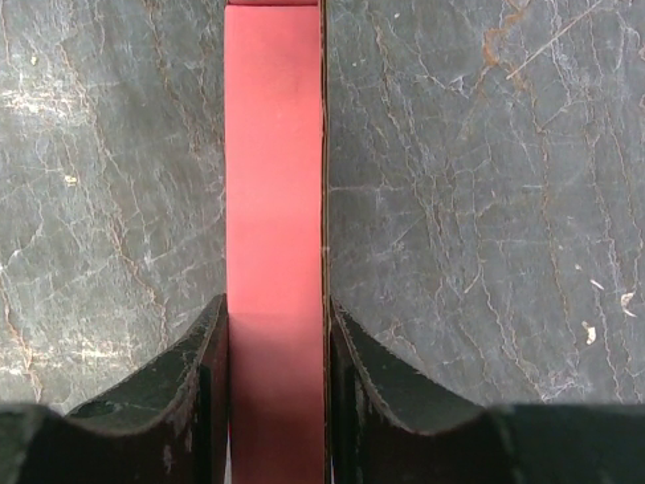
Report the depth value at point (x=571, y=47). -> Estimated at 24.5 centimetres.
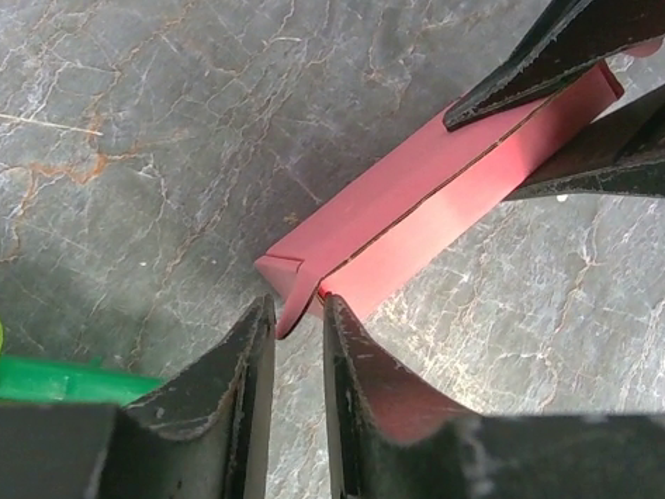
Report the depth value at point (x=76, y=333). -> Estimated at 21.9 centimetres.
